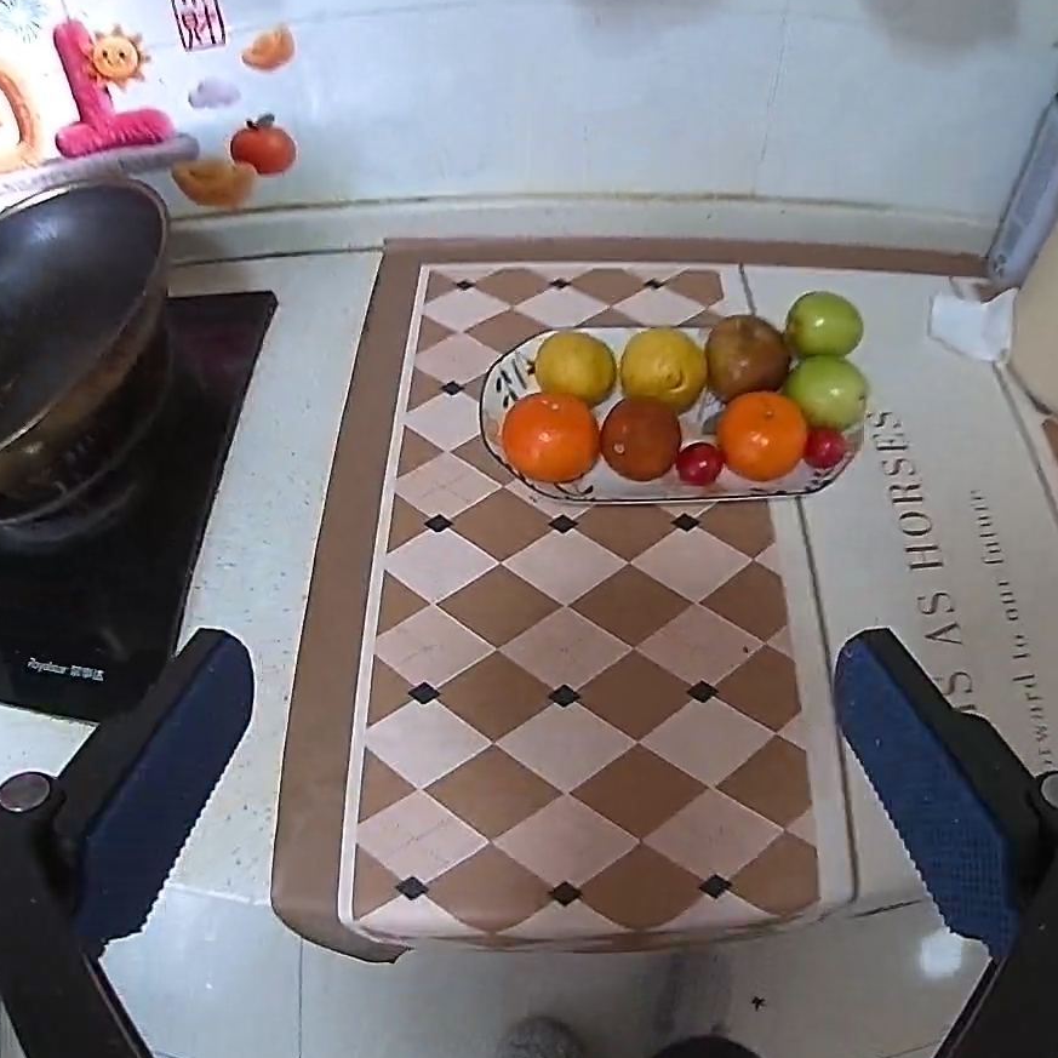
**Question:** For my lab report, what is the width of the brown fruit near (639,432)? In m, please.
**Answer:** Something like 0.053 meters.

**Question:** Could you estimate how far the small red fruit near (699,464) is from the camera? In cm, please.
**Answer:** Approximately 48.6 centimeters.

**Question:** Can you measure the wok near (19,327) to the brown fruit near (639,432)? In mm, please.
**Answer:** It comes to 527 millimeters.

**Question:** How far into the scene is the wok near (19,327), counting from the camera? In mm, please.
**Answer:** The wok near (19,327) sits about 528 millimeters away.

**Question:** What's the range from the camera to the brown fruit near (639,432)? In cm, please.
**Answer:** 47.3 centimeters or so.

